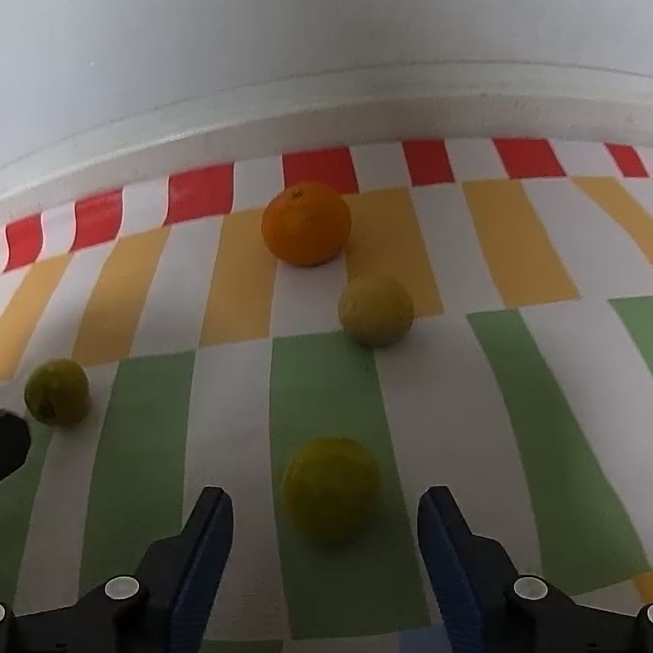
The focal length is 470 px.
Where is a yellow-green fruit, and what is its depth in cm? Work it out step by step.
Position in the image: (330, 485)
Edges: (331, 437), (331, 548)
Size in the image = 548 − 437 = 111 px
Physical size ≈ 3.1 cm
Depth = focal length × physical size ÷ size in the image = 470 × 3.1 ÷ 111 = 13.1 cm
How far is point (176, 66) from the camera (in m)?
0.236
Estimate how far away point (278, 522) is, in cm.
13.9
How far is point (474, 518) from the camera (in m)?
0.131
